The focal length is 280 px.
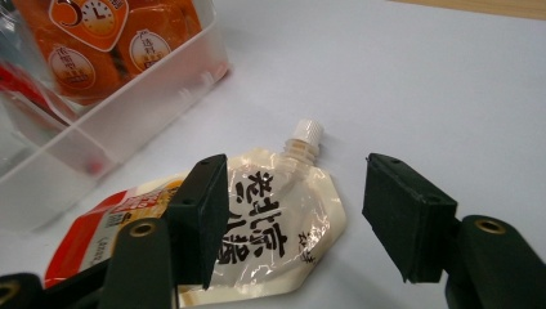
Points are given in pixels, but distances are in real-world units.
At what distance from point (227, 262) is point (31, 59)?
270mm

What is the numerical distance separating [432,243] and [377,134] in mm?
117

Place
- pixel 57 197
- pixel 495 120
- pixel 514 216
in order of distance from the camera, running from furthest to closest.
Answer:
pixel 57 197
pixel 495 120
pixel 514 216

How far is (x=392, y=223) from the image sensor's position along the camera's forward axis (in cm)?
8.3

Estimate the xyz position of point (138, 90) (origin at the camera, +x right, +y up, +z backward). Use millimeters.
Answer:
(-96, 46, -200)

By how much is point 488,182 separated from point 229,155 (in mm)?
154

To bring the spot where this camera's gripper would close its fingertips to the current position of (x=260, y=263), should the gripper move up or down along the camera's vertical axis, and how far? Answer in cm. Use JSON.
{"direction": "down", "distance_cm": 4.5}

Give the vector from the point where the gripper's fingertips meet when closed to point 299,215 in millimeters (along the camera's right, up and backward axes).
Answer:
(5, -26, -36)

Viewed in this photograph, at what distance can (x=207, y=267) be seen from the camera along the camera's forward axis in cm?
7.4

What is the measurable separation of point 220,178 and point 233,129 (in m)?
0.128

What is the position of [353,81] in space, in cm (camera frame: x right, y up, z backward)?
(6.2, 5.6, -21.5)

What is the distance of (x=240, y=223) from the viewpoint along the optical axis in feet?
0.498

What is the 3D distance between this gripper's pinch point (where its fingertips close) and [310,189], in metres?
0.048

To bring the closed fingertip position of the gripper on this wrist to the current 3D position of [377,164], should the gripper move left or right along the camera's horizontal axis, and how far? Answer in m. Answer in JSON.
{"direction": "right", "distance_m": 0.026}

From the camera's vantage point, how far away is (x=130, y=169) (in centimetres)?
21.8

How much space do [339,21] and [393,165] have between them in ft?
0.751

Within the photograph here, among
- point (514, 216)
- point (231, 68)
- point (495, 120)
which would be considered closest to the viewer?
point (514, 216)

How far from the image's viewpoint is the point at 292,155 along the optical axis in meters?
0.167

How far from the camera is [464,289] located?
60mm

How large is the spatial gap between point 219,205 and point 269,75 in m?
0.180

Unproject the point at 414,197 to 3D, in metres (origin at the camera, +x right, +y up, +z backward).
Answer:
(0.036, -0.011, -0.072)

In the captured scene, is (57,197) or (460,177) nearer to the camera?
(460,177)

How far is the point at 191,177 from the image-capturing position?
8.6 cm

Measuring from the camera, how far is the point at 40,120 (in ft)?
0.609

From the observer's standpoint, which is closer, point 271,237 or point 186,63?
point 271,237

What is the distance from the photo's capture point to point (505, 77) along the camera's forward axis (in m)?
0.181

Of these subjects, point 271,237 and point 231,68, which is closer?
point 271,237
